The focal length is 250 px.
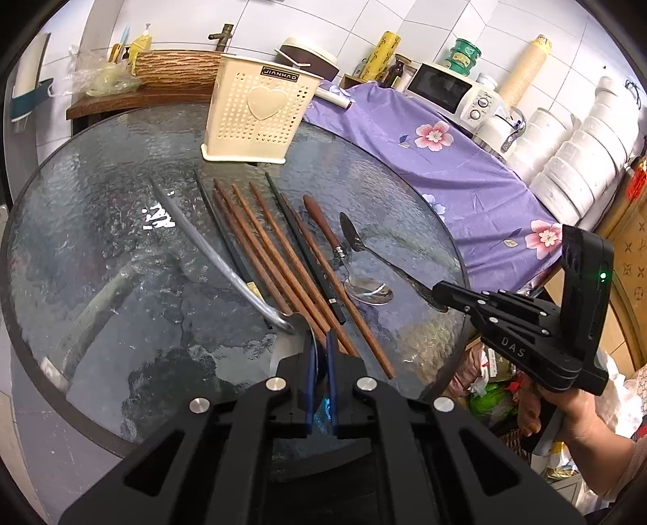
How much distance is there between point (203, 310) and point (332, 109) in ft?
2.984

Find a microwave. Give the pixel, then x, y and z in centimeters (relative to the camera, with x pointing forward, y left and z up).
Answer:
[445,91], at (80.9, -56.6, 83.9)

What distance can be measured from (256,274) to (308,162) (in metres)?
0.293

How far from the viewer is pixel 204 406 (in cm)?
6.4

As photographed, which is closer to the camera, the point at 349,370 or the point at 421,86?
the point at 349,370

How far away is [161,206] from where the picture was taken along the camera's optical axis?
8.56 inches

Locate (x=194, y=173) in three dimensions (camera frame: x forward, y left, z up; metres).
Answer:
(0.276, 0.168, 0.130)

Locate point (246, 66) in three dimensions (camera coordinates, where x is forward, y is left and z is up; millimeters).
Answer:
(215, 94, 253)

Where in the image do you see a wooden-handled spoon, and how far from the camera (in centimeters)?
[366,290], 23.4 centimeters

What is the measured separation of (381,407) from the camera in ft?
0.217

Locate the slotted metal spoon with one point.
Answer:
(210,250)

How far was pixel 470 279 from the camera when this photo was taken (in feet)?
2.461

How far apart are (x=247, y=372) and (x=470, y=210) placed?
2.768ft

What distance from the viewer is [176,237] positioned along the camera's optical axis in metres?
0.203

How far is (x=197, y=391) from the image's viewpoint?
0.131 meters

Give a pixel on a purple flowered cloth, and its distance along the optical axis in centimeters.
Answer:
(445, 169), 76.9 centimeters

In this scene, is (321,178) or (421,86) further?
(421,86)

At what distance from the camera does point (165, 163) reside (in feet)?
0.887

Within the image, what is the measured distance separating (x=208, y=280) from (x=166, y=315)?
0.047 m

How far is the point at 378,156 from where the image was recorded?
81.5 centimetres

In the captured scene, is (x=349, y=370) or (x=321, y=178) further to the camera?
(x=321, y=178)

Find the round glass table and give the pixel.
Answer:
(100, 193)
